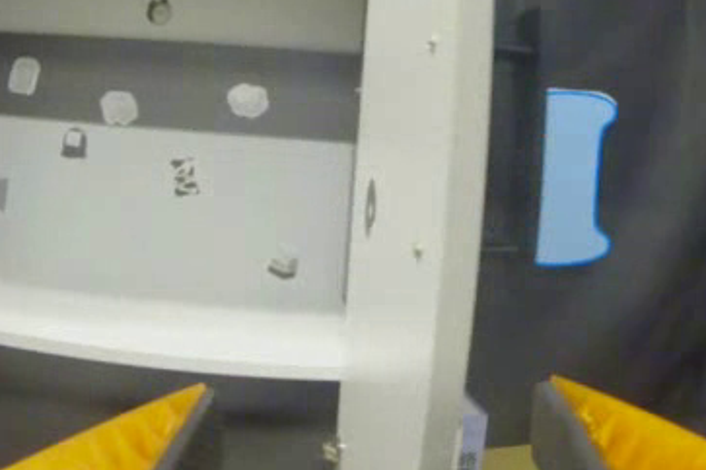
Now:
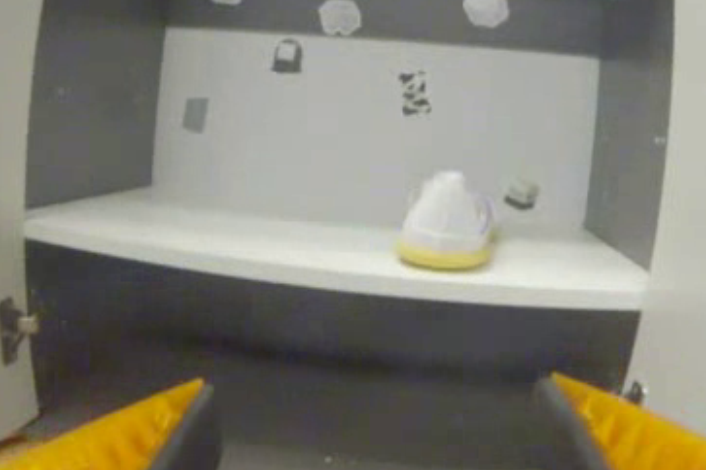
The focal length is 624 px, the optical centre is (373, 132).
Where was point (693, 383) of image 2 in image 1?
[352, 456]
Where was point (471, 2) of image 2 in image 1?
[234, 95]
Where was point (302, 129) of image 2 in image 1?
[89, 208]
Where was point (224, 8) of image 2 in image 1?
[20, 98]
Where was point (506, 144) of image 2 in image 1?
[267, 222]
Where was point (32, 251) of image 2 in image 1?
out of view
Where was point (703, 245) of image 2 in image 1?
[356, 345]
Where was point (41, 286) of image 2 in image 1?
out of view
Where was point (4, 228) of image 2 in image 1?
out of view
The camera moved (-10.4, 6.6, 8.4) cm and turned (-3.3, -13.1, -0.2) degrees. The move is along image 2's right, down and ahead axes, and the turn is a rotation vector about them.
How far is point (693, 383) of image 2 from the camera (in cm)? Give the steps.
Same point in image 1: (352, 456)
Lens distortion: too large to triangulate
Depth by eye: about 28.1 cm
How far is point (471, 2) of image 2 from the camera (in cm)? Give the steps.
Same point in image 1: (234, 95)
Lens distortion: too large to triangulate
Depth by eye: about 67.2 cm
